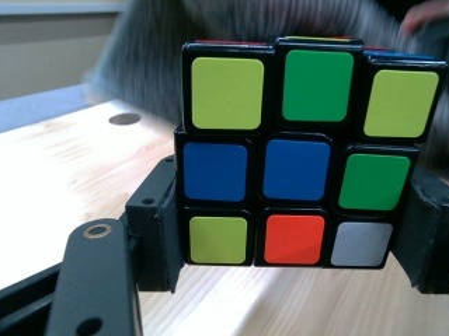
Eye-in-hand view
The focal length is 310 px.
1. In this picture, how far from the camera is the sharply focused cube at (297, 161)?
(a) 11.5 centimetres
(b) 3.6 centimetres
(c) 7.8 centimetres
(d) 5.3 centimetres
c
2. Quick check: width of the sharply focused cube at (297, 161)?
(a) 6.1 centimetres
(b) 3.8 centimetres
a
